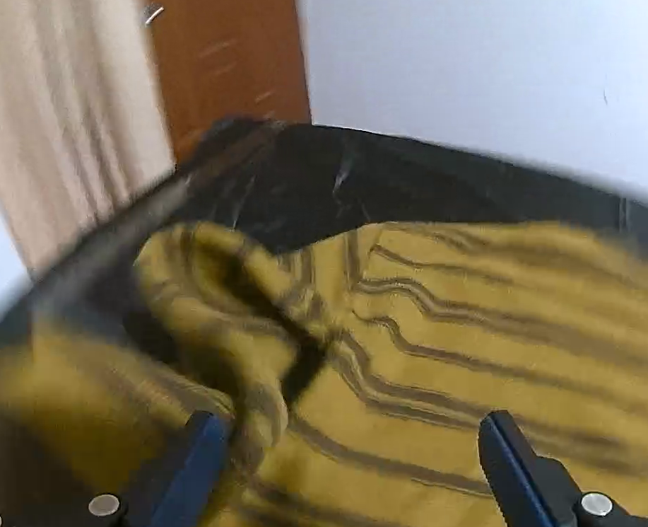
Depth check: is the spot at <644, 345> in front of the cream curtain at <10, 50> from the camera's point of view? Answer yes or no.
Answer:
yes
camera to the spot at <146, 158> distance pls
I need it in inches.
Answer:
34.1in
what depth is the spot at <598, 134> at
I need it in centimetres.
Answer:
124.0cm
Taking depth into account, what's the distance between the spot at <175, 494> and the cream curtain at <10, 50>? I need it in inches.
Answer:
33.7in
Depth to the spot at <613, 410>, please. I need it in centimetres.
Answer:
23.2cm
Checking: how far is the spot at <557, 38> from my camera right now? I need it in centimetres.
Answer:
108.8cm
